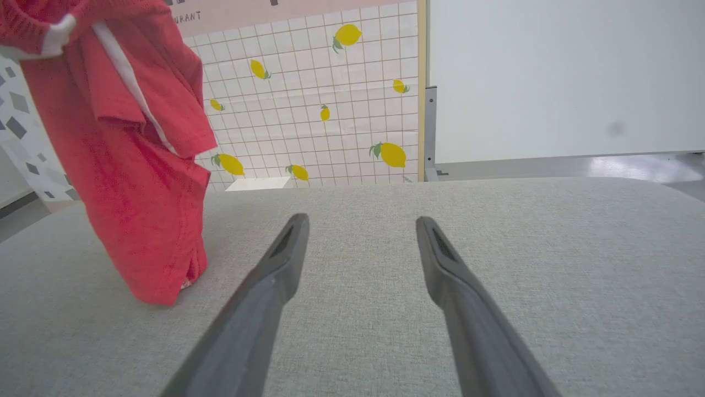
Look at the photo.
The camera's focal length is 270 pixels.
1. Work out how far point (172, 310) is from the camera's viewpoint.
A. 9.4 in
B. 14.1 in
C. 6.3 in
A
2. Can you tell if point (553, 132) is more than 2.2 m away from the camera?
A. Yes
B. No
B
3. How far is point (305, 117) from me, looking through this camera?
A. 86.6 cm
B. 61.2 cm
A
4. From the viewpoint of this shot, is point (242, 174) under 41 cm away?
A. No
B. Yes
A
